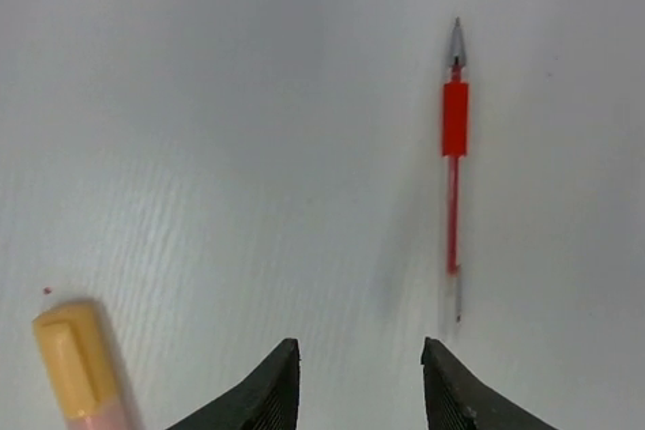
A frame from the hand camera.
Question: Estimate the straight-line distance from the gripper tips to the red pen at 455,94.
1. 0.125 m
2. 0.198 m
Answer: 1

